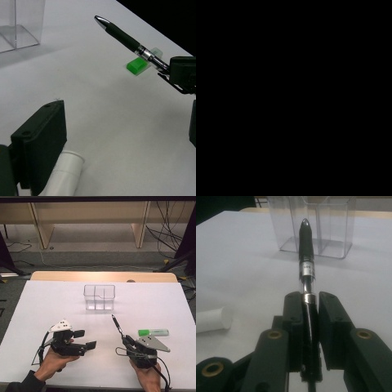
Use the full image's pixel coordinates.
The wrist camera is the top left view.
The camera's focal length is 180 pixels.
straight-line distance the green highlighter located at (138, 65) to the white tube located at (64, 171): 22.7 centimeters.
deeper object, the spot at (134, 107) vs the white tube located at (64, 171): The spot at (134, 107).
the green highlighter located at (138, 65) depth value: 31.4 centimeters.
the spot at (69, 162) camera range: 15.5 centimeters.
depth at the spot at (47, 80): 24.3 centimeters.
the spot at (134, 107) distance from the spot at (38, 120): 19.9 centimeters.
